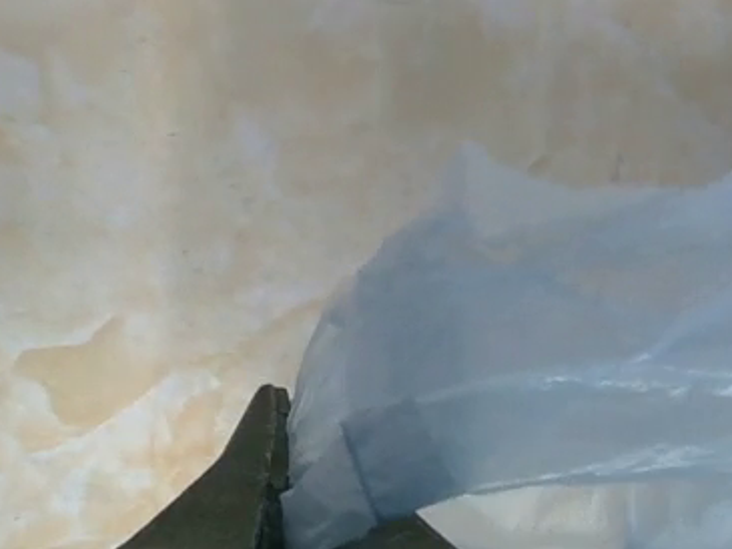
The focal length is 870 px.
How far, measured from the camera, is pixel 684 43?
1.016 feet

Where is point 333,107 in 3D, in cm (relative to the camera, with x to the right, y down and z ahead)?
(-1.0, -4.8, 25.1)

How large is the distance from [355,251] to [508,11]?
87 millimetres

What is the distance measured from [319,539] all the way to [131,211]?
0.532 ft

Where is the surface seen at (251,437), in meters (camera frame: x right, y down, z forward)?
(-0.016, 0.022, 0.116)

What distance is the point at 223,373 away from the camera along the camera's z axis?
0.833ft

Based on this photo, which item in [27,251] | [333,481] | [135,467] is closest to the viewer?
[333,481]

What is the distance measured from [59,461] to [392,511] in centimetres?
17.1

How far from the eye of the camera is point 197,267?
242 mm

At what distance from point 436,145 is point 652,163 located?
0.09 m

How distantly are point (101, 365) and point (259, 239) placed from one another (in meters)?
0.06

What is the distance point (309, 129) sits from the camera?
24.9 cm

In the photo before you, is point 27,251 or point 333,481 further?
point 27,251

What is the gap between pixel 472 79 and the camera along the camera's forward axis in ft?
0.89

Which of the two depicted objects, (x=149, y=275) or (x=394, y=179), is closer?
(x=149, y=275)

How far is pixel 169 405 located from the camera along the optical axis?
248mm

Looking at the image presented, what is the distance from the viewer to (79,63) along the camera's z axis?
0.700ft

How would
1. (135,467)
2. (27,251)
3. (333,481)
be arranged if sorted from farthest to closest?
(135,467), (27,251), (333,481)

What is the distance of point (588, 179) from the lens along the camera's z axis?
304 mm

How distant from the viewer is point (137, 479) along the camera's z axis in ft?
0.82

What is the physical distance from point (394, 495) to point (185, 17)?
16.3 centimetres

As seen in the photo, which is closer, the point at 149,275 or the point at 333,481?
the point at 333,481

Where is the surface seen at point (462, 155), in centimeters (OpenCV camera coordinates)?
(2.9, -3.7, 27.6)
